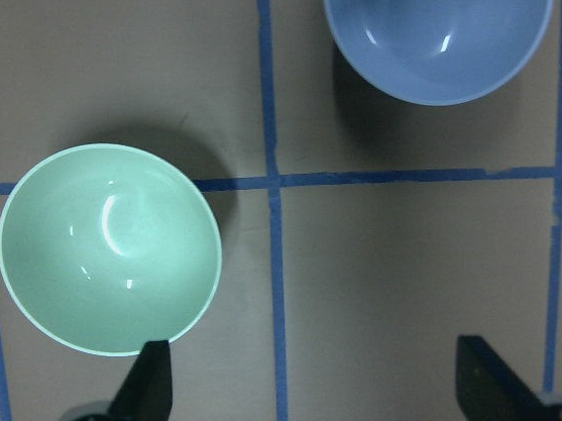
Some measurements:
Which vertical edge of the frame is the closest one to the green bowl at (111, 253), right or left?
left
Hit the green bowl at (111, 253) from its left side, as seen in the image: would it move toward the picture's middle?
yes
Which side of the image is free of the blue bowl at (438, 17), left or right?
left
With pixel columns counted from the left edge, is the blue bowl at (438, 17)'s column minus the centre column negative or positive?
positive
